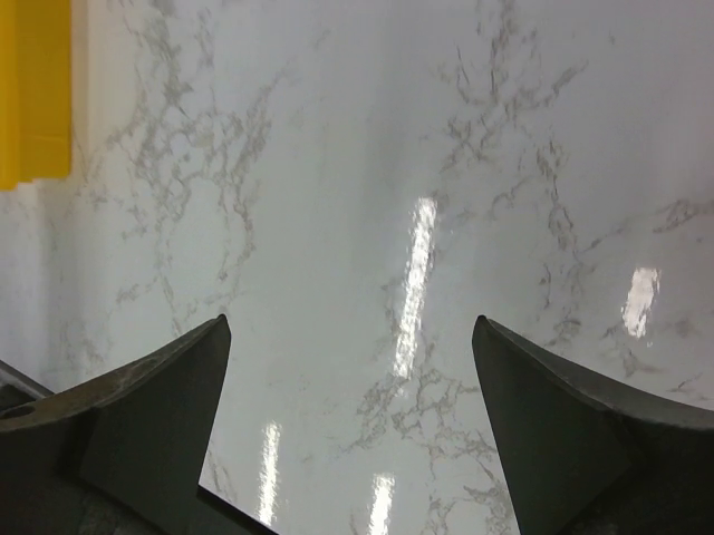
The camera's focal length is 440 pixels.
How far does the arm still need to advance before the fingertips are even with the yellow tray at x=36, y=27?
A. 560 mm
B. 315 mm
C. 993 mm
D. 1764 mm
B
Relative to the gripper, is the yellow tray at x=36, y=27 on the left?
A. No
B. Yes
B
